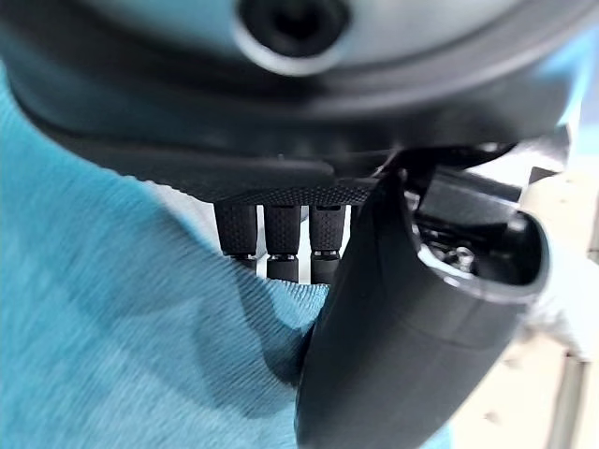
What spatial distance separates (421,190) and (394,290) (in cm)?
2.3

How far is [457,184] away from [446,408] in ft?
0.193

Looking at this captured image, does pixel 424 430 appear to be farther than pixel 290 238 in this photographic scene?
No

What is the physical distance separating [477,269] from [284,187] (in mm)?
51

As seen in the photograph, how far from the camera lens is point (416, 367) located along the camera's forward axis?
0.068 metres

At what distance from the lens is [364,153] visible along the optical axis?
6.1cm

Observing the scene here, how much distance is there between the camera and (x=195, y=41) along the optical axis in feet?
0.154

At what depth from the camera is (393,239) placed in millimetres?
60

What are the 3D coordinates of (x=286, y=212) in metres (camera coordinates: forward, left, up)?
(0.126, 0.012, 0.010)

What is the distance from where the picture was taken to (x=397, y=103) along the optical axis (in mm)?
55

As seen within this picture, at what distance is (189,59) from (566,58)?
0.062 meters

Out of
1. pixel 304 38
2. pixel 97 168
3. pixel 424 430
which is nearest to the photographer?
pixel 304 38

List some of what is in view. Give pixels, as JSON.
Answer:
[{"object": "blue cloth", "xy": [121, 337]}]

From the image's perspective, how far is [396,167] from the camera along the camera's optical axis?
67mm

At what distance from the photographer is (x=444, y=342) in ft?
0.208

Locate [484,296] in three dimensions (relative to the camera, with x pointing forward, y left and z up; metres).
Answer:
(0.056, -0.033, -0.012)

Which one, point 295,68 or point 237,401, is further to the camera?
point 237,401

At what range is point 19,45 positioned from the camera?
4.4cm
